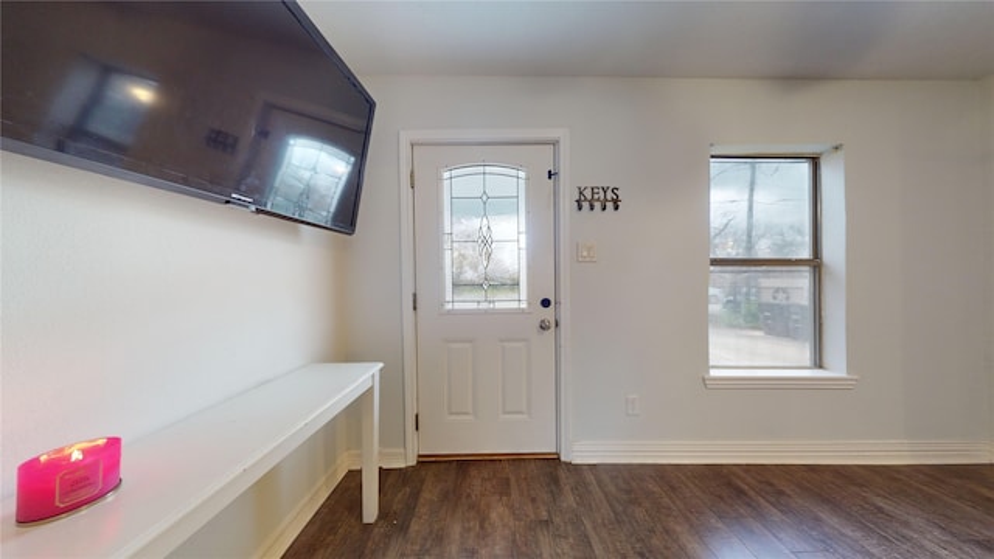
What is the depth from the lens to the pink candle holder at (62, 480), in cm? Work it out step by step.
Edge pixels: (16, 496), (121, 461)
Physical size across the line of sight ≈ 18.8 cm
Size in pixels = √((121 - 16)² + (496 - 461)²) = 111 px
Focal length ≈ 360 px
Depth = focal length · physical size / size in pixels = 360 · 18.8 / 111 = 61.0 cm
